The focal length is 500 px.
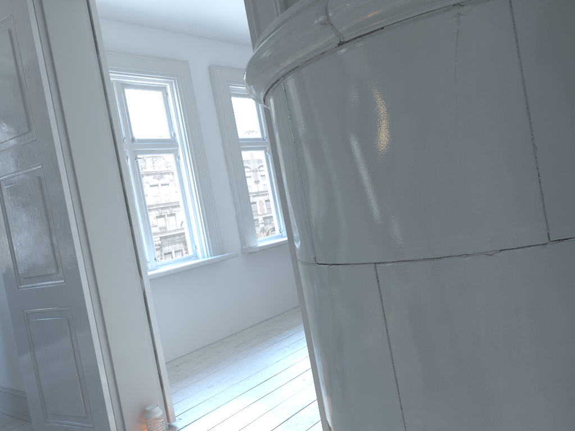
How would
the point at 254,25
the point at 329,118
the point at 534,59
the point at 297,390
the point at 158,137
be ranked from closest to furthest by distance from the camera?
the point at 534,59 < the point at 329,118 < the point at 254,25 < the point at 297,390 < the point at 158,137

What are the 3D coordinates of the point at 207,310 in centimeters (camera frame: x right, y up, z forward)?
(-71, -76, 442)

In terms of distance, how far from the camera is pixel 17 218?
2.60 metres

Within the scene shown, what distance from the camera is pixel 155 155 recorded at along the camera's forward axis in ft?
14.0

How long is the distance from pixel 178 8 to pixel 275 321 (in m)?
2.91

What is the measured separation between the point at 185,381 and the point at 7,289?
132 centimetres

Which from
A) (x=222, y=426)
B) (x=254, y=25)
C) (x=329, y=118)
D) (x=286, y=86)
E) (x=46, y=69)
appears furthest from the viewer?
(x=222, y=426)

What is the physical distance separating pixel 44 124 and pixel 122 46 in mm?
1952

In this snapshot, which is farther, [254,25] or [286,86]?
[254,25]

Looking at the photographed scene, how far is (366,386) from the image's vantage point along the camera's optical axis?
771mm

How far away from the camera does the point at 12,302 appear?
8.92ft

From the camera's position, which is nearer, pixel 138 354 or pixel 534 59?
pixel 534 59

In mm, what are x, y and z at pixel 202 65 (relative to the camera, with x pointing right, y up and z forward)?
(-802, 1513, 4726)

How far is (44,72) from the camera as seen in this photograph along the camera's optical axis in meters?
2.39

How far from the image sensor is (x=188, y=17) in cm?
426

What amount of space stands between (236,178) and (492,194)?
4241mm

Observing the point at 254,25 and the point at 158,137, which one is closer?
the point at 254,25

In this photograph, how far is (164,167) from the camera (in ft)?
14.3

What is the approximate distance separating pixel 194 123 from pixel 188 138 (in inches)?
6.4

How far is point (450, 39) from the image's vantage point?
0.63 metres

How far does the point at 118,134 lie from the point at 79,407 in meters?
1.42

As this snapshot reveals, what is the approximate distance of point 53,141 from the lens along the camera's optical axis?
2380 millimetres

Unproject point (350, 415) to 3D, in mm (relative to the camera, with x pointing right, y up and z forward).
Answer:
(104, -314, 820)
